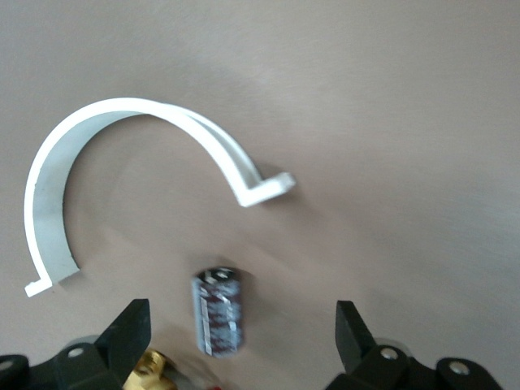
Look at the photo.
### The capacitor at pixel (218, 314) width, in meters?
0.029 m

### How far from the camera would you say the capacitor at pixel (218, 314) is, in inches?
7.4 in

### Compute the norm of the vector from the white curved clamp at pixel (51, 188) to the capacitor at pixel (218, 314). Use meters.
0.143 m

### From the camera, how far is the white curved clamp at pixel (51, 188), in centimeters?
21.3 cm

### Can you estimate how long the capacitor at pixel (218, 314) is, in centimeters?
5.3 cm

